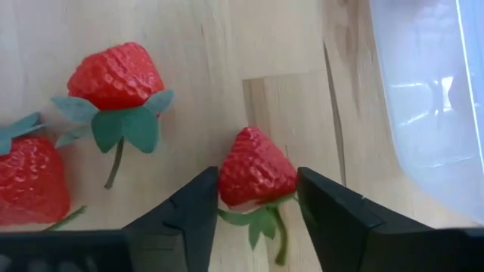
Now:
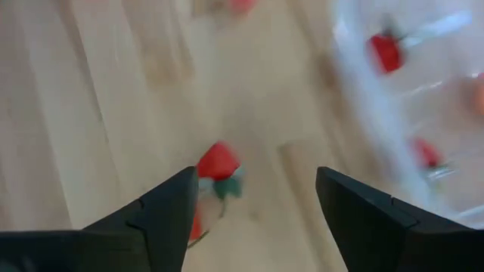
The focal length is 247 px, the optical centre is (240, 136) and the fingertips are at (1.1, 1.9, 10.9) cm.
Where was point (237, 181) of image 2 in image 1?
[154, 116]
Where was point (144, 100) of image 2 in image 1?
out of view
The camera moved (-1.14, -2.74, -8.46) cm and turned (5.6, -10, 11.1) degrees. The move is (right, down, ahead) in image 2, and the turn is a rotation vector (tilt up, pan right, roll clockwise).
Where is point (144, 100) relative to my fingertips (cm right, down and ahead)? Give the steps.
Match in image 1: out of view, so can't triangulate
Estimated depth ≈ 21.3 cm
Right of the camera = (x − centre x) × depth / focal length = (144 − 240) × 21.3 / 247 = -8.3 cm
Down from the camera = (y − centre y) × depth / focal length = (100 − 136) × 21.3 / 247 = -3.1 cm
From the fingertips = (right, down, depth) − fingertips = (-8.3, -3.1, 21.3) − (1.1, 1.9, 10.9) = (-9.4, -5.0, 10.4) cm
Between the fingers? no
